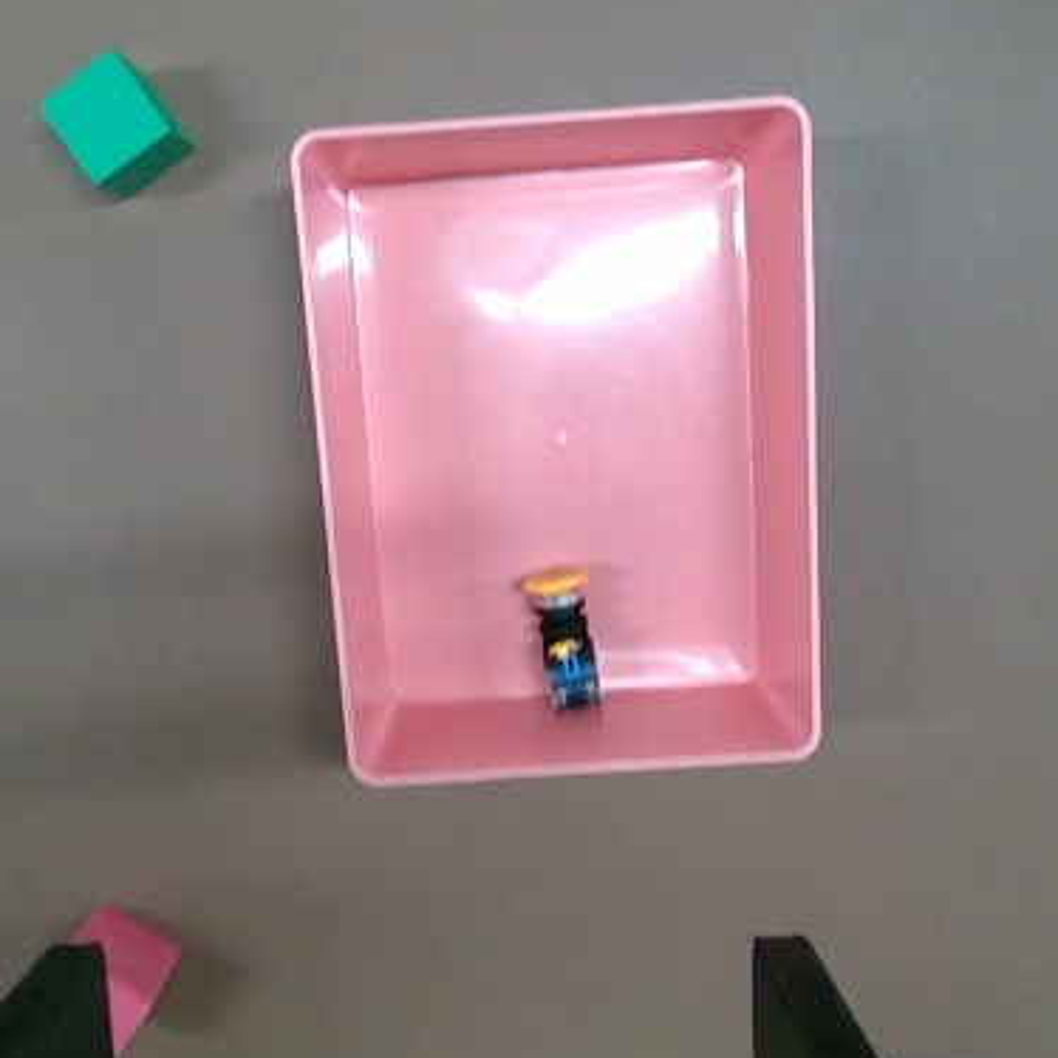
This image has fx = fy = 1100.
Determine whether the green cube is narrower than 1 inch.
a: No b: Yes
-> a
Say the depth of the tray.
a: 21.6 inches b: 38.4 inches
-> a
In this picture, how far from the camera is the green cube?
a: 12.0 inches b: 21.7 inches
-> b
